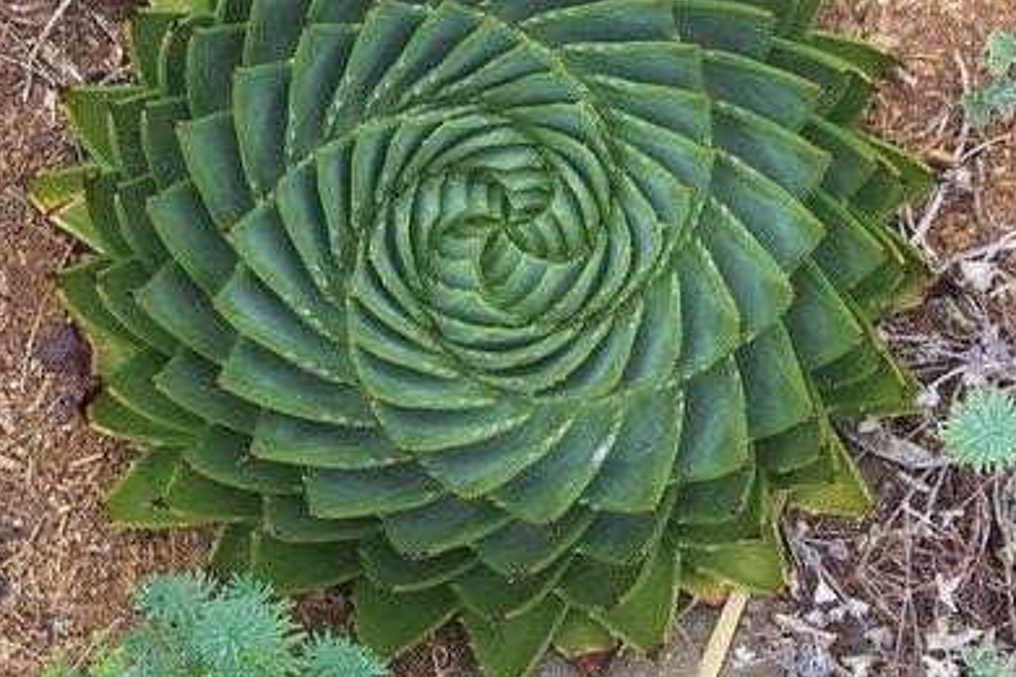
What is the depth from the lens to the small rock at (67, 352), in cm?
255.5
